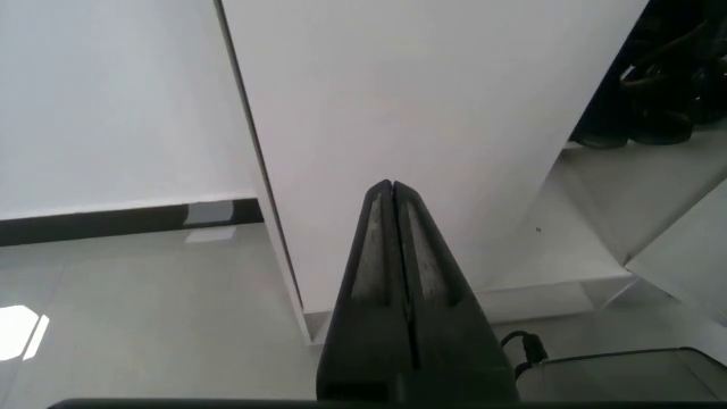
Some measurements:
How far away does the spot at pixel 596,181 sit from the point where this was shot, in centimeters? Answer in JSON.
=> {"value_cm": 52.0}
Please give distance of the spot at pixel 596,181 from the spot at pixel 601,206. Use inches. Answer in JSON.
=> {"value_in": 1.4}
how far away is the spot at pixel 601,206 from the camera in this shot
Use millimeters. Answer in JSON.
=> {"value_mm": 512}
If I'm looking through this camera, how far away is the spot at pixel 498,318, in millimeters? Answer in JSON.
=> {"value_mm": 523}
